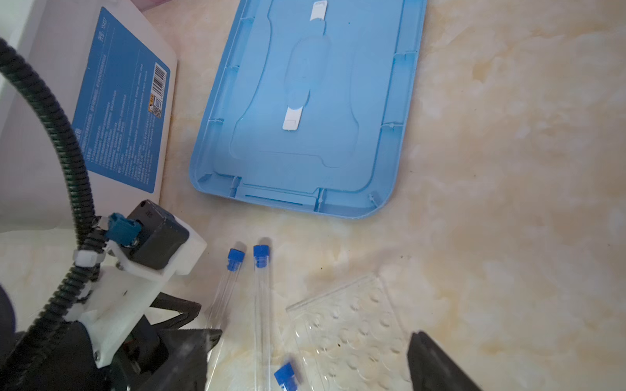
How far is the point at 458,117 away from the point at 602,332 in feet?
0.567

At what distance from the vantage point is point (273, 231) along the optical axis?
0.273 meters

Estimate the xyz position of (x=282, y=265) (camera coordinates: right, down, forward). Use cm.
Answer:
(-3.1, 6.6, 26.0)

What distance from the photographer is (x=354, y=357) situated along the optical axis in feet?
0.710

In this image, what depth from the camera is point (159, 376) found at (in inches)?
2.76

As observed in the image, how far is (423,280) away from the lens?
215mm

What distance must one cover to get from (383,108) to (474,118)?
7.9 cm

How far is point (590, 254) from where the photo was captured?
7.30 inches

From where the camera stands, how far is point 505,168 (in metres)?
0.217

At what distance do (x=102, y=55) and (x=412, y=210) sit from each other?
1.179 feet

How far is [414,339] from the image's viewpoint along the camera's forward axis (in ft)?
0.299

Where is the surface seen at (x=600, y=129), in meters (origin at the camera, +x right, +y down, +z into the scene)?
(0.216, -0.046, 0.203)

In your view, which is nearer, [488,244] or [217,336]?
[488,244]

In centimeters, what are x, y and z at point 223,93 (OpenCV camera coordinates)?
(-12.0, -12.7, 34.5)

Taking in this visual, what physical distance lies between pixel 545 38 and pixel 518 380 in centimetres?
25.9

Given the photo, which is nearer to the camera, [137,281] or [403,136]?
[137,281]

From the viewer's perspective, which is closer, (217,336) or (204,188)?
(217,336)

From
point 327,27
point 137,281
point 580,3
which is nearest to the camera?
point 137,281

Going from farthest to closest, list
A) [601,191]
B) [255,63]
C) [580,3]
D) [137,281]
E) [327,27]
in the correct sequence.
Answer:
1. [255,63]
2. [327,27]
3. [580,3]
4. [601,191]
5. [137,281]

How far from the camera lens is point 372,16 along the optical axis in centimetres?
29.6

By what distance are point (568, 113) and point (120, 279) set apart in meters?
0.349

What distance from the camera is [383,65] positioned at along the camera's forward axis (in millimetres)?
274

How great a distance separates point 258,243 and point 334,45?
22.7cm
